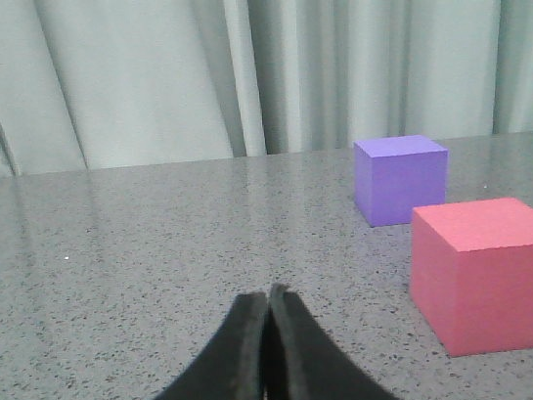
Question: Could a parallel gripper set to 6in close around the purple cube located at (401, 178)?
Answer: yes

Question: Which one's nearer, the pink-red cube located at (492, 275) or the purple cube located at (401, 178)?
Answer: the pink-red cube

